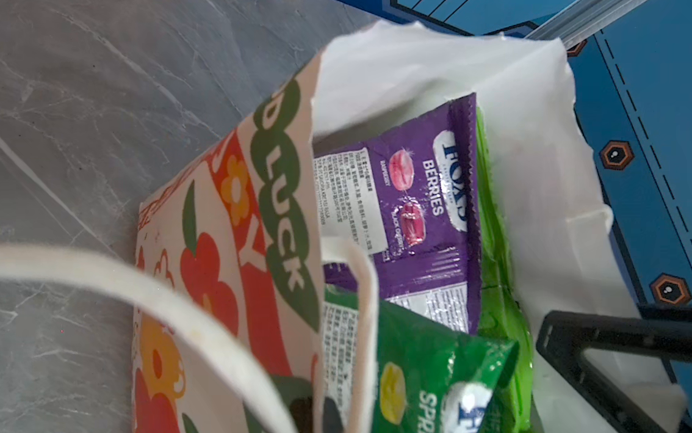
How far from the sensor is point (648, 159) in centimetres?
64.3

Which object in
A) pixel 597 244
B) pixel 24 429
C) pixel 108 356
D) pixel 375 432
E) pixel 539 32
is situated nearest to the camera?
pixel 375 432

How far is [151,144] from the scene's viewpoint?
0.338 meters

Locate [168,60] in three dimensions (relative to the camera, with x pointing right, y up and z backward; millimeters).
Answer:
(-170, 139, -369)

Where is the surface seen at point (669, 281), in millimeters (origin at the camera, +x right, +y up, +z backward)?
(452, -82, -624)

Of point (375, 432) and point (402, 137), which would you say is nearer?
point (375, 432)

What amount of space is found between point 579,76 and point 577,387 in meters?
0.692

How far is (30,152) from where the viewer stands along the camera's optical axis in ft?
0.925

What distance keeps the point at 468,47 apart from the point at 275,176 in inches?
4.15

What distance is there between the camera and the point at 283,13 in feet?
1.565

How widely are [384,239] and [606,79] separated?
0.680 meters

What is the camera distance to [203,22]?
40.4 centimetres

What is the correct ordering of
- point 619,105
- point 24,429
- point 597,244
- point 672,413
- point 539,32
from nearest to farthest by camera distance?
point 672,413
point 597,244
point 24,429
point 619,105
point 539,32

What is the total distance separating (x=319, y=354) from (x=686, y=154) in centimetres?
71.9

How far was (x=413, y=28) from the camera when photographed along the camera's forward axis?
13.9 centimetres

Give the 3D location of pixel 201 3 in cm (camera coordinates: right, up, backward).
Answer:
(-15.4, 21.0, -40.9)

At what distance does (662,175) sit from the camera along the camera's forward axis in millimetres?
630

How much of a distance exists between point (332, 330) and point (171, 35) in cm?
35.3

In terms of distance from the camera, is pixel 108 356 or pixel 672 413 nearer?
pixel 672 413

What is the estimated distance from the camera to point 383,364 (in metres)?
0.134

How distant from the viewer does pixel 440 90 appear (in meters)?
0.189

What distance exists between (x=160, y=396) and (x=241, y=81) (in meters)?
0.298
